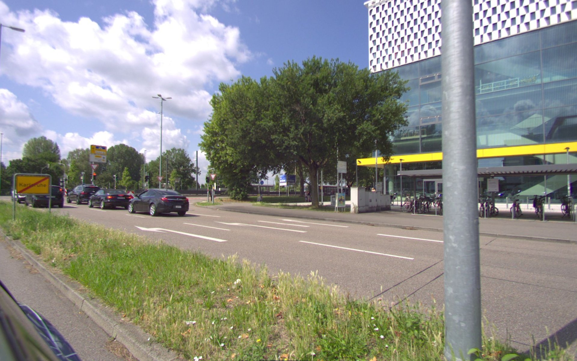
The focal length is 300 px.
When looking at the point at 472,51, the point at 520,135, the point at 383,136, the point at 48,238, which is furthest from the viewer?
the point at 520,135

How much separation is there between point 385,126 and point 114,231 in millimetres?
16594

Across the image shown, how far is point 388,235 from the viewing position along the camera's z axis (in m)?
10.6

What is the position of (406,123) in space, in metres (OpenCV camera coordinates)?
(8.52, -3.80, 20.93)

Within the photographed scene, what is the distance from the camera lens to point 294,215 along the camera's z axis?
59.2ft

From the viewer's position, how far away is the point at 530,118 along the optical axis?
87.0 feet

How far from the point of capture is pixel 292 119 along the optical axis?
63.0ft

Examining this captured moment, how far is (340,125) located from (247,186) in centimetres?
2623

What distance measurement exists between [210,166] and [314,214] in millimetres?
26443

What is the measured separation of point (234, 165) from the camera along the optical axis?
41371 millimetres

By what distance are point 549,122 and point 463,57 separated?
32768 millimetres

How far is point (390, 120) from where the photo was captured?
1886cm

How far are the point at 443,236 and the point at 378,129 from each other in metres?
10.2

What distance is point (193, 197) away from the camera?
193 feet

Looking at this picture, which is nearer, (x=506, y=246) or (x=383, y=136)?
(x=506, y=246)

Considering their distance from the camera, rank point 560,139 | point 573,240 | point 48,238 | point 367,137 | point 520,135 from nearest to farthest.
point 48,238 < point 573,240 < point 367,137 < point 560,139 < point 520,135

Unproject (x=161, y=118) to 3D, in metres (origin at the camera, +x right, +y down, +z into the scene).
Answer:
(-17.48, -8.47, 42.77)

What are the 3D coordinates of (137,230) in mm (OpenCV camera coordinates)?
(-4822, 1641, 9868)

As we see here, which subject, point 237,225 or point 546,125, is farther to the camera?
point 546,125

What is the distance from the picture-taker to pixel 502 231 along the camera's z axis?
38.9 feet

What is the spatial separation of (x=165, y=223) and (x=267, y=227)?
437 centimetres

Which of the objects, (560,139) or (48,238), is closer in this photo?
(48,238)

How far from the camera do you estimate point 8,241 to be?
24.8ft
